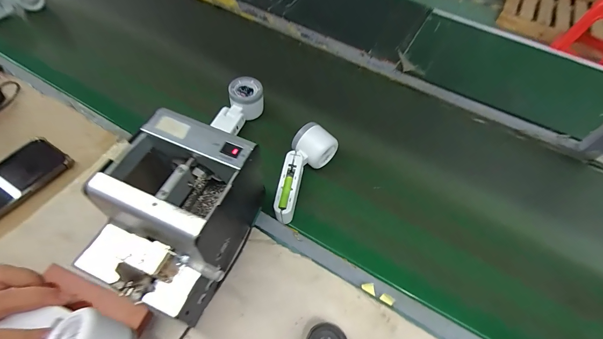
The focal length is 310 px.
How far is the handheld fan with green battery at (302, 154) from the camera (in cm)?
45.9
